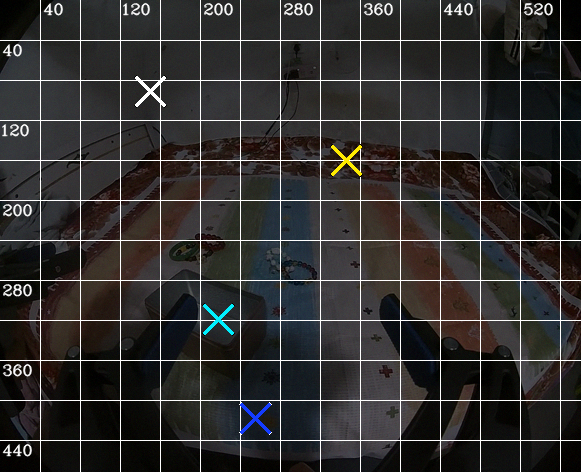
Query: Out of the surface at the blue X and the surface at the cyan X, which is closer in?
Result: Pretty sure it's the surface at the blue X.
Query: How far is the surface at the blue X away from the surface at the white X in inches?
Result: Close to 64.9 inches.
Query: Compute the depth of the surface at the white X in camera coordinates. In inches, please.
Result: It's about 39.6 inches away.
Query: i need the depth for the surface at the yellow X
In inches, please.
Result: 38.5 inches.
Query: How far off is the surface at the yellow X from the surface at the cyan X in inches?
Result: roughly 35.6 inches
